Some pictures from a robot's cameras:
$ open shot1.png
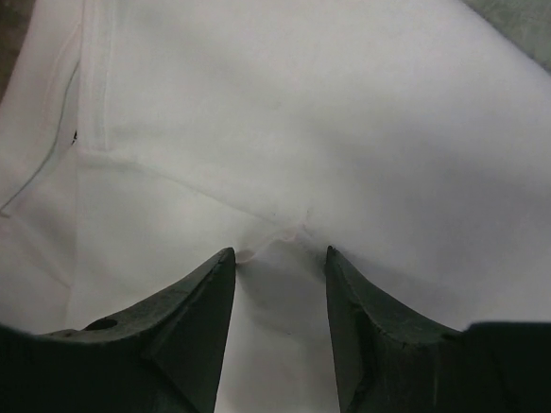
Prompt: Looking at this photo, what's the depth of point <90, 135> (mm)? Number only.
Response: 161

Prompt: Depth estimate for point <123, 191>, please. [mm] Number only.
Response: 167

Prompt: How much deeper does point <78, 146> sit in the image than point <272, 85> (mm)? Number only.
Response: 27

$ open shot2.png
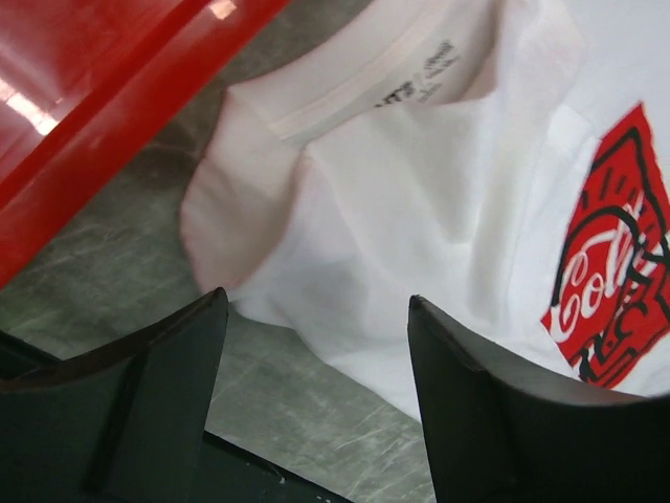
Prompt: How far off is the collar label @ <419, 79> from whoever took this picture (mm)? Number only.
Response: 208

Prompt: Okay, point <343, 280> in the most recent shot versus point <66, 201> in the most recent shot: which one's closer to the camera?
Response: point <66, 201> in the most recent shot

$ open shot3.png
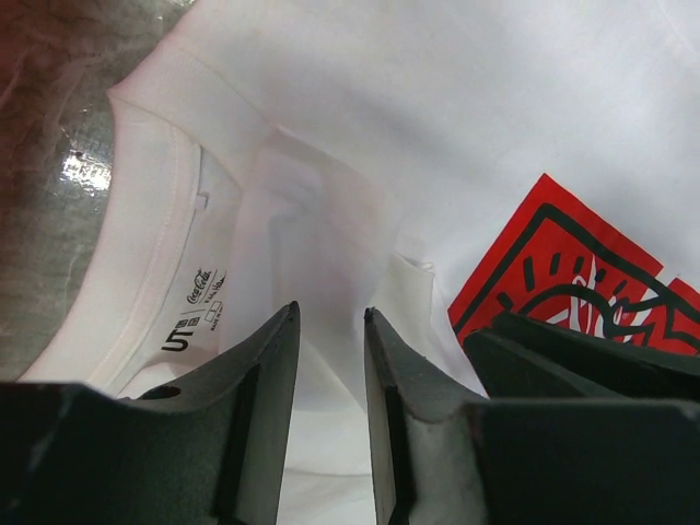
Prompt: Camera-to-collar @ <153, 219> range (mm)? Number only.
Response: 162

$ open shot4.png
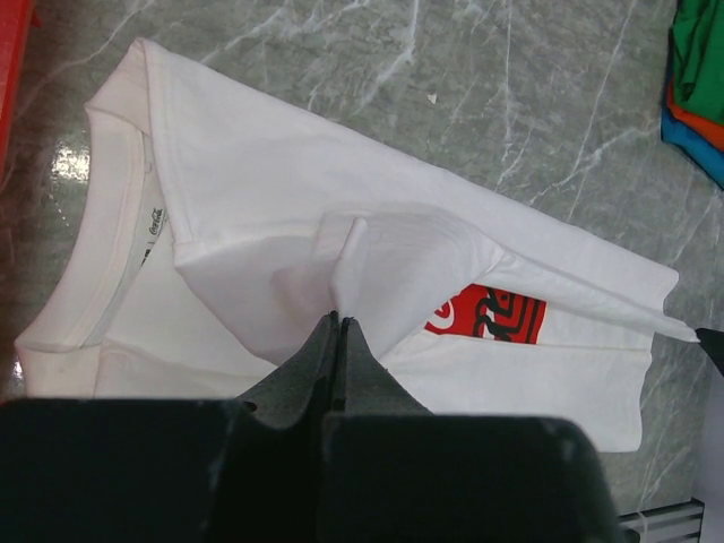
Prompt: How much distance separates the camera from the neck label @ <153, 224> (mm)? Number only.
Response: 282

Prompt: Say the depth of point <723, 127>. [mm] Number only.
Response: 533

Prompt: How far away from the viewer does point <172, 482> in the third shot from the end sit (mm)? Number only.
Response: 101

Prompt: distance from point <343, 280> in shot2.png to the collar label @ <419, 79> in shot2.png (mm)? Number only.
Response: 110

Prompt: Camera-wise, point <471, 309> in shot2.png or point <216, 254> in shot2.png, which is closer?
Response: point <216, 254> in shot2.png

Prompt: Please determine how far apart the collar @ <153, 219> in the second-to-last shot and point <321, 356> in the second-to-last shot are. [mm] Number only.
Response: 96

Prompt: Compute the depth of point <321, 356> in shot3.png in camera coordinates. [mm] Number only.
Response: 205

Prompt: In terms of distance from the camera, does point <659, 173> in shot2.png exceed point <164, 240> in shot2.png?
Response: Yes.

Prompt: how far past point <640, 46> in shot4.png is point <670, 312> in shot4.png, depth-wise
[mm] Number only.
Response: 79

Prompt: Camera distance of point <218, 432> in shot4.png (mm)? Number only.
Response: 34

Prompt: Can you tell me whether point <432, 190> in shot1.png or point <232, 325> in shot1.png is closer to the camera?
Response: point <432, 190> in shot1.png

